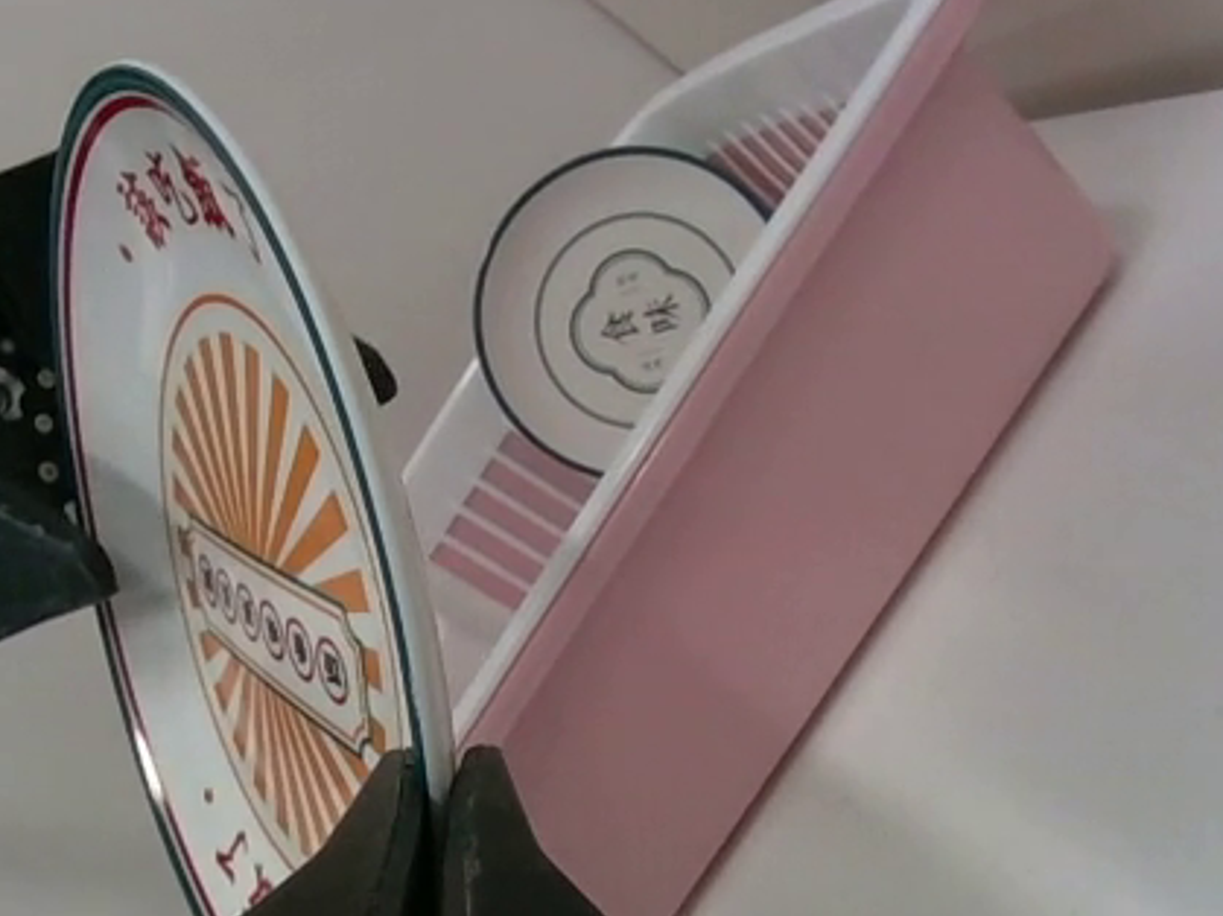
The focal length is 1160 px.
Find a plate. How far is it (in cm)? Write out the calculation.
Pixel: (611, 261)
Opposite edges: (509, 417), (679, 154)
Size in pixels = √((679 − 509)² + (417 − 154)²) = 313 px
Actual size ≈ 16.4 cm
Distance = focal length × actual size ÷ size in pixels = 1160 × 16.4 ÷ 313 = 60.8 cm
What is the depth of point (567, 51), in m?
0.833
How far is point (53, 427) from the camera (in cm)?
31.5
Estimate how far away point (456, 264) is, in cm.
86.0
